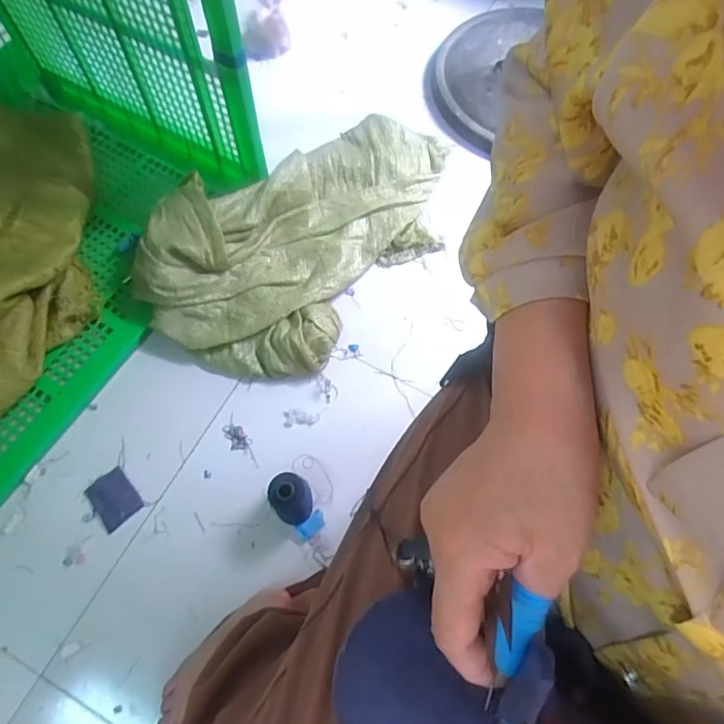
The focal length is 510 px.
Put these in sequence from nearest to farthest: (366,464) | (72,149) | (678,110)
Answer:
(678,110) → (366,464) → (72,149)

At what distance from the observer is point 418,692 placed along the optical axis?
234 millimetres

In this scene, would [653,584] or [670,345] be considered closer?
[670,345]

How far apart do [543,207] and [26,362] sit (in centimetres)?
81.3

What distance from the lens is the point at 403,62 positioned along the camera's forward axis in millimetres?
1350

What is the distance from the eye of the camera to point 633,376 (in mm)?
205

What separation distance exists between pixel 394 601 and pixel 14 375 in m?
0.754

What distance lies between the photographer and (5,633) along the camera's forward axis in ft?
2.328

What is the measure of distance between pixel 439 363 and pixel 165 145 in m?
0.684

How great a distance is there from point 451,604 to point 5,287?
0.768 meters

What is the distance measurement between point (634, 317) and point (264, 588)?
2.240ft

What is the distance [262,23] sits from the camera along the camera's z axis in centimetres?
111.2

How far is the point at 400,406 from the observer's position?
839 millimetres

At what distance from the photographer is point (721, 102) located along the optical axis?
0.512ft

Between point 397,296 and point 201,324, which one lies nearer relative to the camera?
point 201,324

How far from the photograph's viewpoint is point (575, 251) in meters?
0.262

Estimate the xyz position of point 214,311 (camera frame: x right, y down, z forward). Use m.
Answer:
(-0.246, -0.084, 0.858)

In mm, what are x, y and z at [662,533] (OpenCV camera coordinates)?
(122, 70, 208)

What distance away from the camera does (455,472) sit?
250 millimetres

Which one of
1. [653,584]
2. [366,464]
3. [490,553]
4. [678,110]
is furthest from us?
[366,464]

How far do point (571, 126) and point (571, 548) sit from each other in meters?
0.185

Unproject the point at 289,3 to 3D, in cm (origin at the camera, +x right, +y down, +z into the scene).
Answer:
(-15.7, -78.1, 111.6)

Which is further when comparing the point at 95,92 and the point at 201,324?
the point at 95,92
